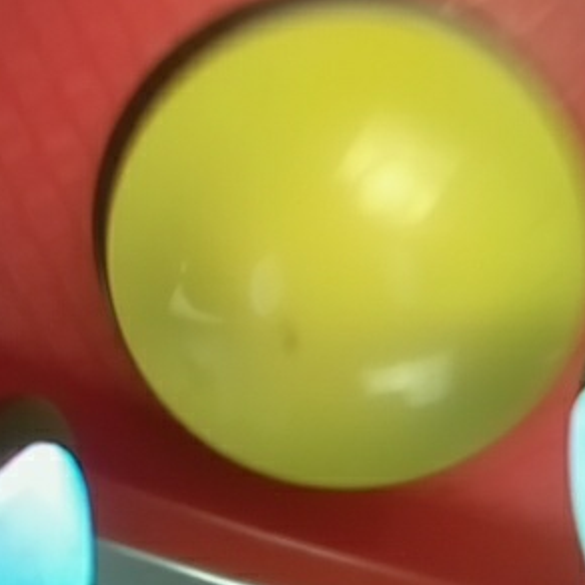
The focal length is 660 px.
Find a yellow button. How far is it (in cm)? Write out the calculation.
Pixel: (355, 239)
Edge pixels: (176, 417), (523, 70)
Span in pixels = √((523 - 176)² + (417 - 70)²) = 491 px
True span ≈ 7.1 cm
Depth = focal length × true span / span in pixels = 660 × 7.1 / 491 = 9.5 cm
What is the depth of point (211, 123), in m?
0.091
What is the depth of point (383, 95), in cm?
9.1
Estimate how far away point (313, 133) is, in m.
0.090
